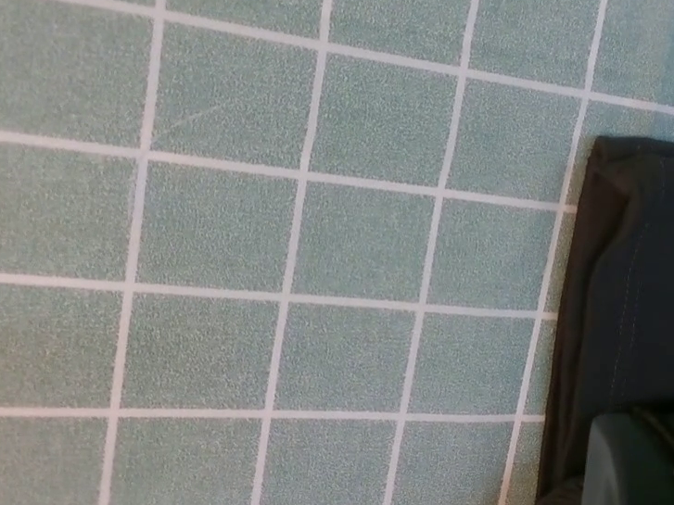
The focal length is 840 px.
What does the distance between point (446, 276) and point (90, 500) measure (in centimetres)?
13.3

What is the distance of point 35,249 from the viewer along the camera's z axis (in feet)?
0.782

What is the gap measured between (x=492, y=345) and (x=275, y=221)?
9.2 centimetres

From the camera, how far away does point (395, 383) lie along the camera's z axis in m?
0.284

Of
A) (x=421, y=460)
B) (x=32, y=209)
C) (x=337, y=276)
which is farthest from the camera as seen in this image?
(x=421, y=460)

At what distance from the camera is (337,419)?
280 millimetres

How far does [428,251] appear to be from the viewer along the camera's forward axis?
0.911ft

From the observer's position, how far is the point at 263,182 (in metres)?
0.254

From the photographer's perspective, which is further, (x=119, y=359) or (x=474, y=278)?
(x=474, y=278)

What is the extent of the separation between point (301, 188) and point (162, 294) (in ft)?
0.172

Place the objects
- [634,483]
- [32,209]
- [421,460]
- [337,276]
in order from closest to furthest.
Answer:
[634,483] → [32,209] → [337,276] → [421,460]

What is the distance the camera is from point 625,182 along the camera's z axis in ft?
0.935

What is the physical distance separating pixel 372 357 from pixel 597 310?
0.085m

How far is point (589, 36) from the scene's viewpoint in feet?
0.916

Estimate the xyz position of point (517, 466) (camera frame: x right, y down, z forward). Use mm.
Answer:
(68, 80, 309)

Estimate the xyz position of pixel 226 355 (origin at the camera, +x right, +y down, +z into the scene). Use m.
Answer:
(-0.034, 0.032, 0.263)

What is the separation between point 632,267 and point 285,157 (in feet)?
0.439

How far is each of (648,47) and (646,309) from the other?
0.310 feet

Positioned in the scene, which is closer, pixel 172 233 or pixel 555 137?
pixel 172 233

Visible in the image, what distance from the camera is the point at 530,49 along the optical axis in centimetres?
27.3

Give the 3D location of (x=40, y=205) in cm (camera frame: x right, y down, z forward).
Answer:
(-8.1, -1.3, 23.6)

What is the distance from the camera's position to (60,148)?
9.24 inches

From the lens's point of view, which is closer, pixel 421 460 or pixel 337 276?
pixel 337 276
